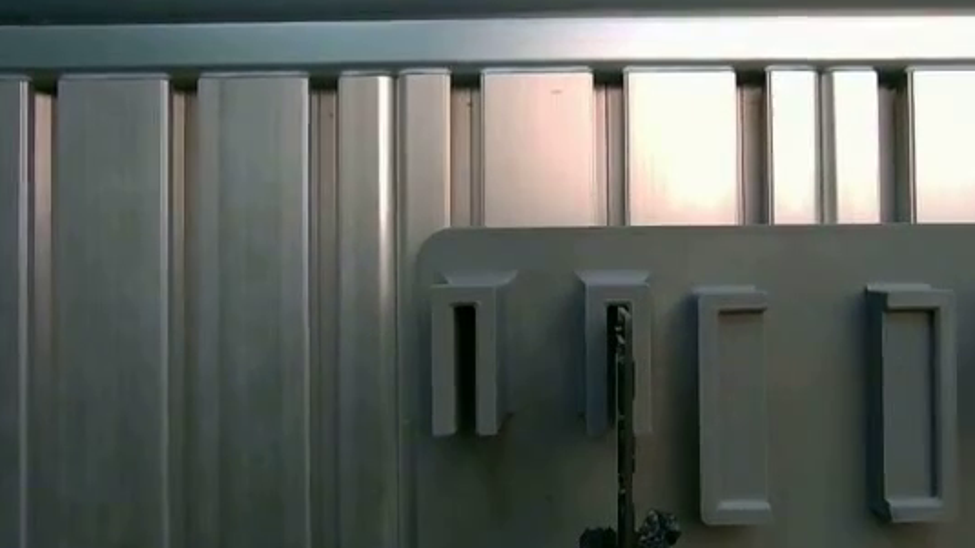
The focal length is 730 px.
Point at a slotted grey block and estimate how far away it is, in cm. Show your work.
Location: (912, 421)
Endpoints: (909, 284), (914, 520)
Span in pixels = sqrt((914 - 909)**2 + (520 - 284)**2) = 236 px
True span ~ 5.9 cm
Distance from the camera = focal length * true span / span in pixels = 730 * 5.9 / 236 = 18.2 cm
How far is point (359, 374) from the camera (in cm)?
19.8
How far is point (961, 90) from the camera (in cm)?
20.0
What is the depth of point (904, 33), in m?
0.201
